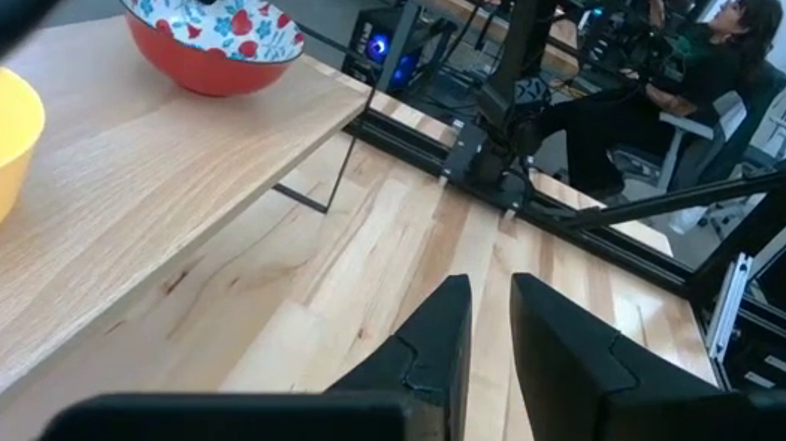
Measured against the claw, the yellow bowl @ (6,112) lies left.
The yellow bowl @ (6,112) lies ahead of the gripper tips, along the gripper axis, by 11.4 centimeters.
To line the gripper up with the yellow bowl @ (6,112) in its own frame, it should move 20.4 centimeters to the left and 2.6 centimeters up.
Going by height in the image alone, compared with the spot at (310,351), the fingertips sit higher.
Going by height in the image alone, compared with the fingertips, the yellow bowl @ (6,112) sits higher.
